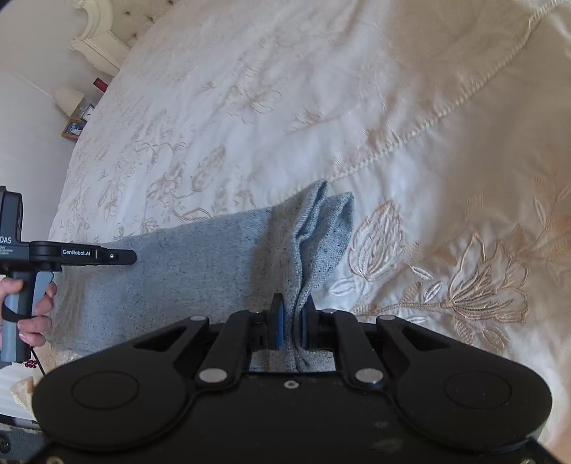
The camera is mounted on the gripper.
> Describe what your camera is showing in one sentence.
A folded grey-blue cloth item lies on a cream bed cover with a leafy floral pattern, with a black gripper in the foreground and a hand holding another black device at the left.
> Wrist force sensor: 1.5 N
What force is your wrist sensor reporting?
My wrist force sensor is reporting 1.5 N.
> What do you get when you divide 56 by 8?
Dividing 56 by 8 gives 7.
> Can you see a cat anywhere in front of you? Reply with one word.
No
> How far is pixel (410, 166) from me, looking through this camera? [cm] Roughly is fine. Say it as you would aloud.
Seventeen centimetres.
> Which is nearer to us in this shot, pixel (304, 20) or the bedspread seen at (393, 107)?
The bedspread seen at (393, 107).
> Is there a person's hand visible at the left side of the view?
Yes, a hand is visible.
